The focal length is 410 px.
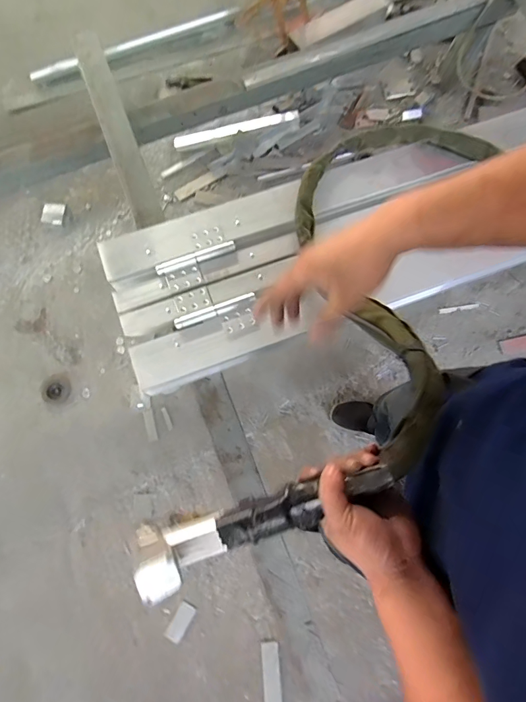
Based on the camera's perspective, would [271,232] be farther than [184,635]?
No

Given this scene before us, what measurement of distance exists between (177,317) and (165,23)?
5.409 feet

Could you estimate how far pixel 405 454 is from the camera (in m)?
0.398

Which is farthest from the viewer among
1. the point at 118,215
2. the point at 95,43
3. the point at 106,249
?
the point at 118,215

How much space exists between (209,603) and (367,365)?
3.031 ft

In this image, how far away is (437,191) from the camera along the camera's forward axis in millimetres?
350

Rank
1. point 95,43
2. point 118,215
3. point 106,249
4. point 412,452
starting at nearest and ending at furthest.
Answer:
point 412,452, point 106,249, point 95,43, point 118,215

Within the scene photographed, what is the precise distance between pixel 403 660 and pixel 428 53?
2.208 m

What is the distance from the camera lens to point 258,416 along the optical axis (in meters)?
1.394

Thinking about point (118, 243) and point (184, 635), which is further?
point (184, 635)

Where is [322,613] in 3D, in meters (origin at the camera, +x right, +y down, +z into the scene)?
(0.182, 0.801, 1.238)

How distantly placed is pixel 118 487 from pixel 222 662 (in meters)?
0.606

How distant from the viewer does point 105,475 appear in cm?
134.8

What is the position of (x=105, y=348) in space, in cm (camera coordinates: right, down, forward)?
(-57.1, -0.8, 146.8)

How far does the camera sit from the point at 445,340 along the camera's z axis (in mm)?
1525

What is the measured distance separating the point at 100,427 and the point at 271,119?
1.440m

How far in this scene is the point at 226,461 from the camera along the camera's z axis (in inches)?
37.22

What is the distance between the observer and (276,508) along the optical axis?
16.10 inches

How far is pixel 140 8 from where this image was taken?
1.724 m

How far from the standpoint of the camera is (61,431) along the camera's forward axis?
138.0 cm

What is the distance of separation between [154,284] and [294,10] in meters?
1.627

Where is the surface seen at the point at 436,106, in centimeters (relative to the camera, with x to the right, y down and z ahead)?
(77.1, -108.9, 180.9)

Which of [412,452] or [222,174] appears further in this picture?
[222,174]
